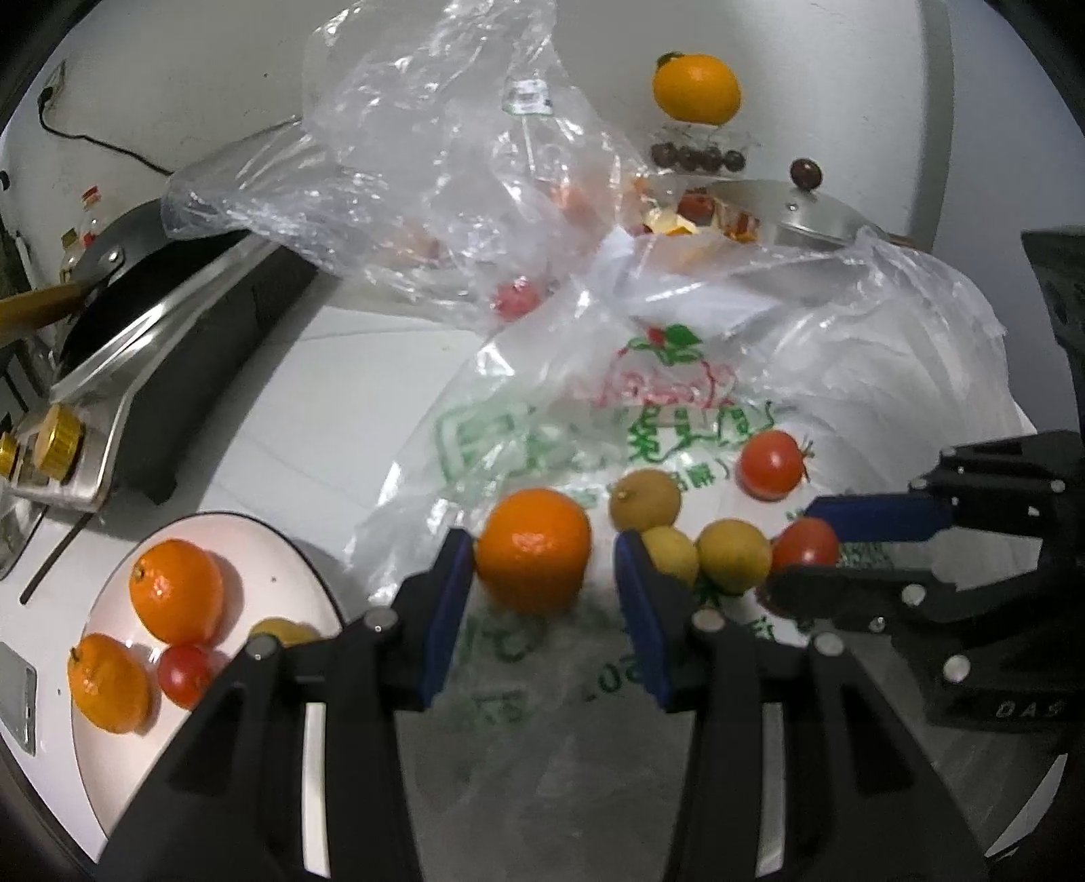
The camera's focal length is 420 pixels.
If depth is the z coordinate along the optical axis, pointing away from the lens, is the depth of the pot lid seen at <807, 217> higher than that of the orange seen at <531, 547>?
Yes
Looking from the camera, should the label 'the pot lid seen at <807, 217> is on the right of the orange seen at <531, 547>' be rejected?
No
If x runs from the photo's left edge rightward, is the pot lid seen at <807, 217>'s x minus the orange seen at <531, 547>'s x negative?
No
Which edge of the photo, right or left, is the white plate seen at <286, 562> farther from?
Right
